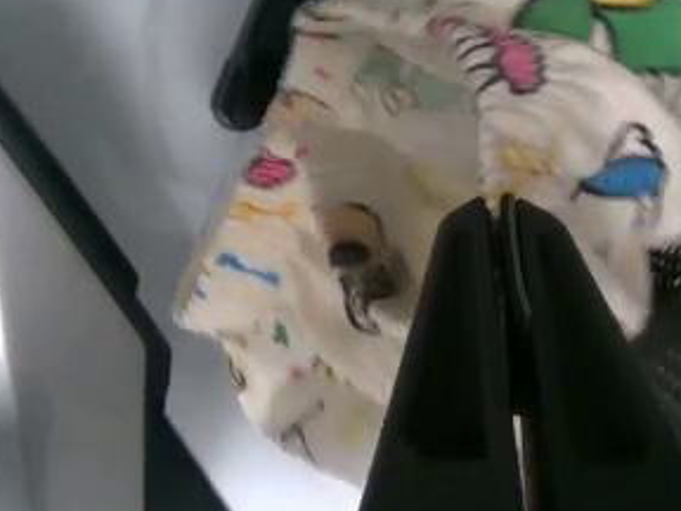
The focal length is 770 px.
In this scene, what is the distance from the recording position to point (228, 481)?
669mm

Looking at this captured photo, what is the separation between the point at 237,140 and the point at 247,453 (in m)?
0.264

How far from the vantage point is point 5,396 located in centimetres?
33.7

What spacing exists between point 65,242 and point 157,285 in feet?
0.886

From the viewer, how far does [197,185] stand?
59.9 cm

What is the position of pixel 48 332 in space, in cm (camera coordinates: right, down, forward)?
(-12.3, 3.3, 34.5)

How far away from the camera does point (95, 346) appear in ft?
1.190

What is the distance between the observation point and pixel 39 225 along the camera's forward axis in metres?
0.335

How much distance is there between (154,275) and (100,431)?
0.823 feet

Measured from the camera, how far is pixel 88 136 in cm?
56.6

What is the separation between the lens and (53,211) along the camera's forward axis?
33.9cm

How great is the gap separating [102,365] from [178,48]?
0.922 ft

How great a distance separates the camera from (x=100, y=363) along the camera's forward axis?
0.366 m

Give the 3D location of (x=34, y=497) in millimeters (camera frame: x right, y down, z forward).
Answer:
(-131, 104, 350)

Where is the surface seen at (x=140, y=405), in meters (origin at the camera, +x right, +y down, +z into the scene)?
(-0.095, 0.072, 0.385)

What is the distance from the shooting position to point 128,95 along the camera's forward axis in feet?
1.856

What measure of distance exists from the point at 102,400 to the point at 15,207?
99mm
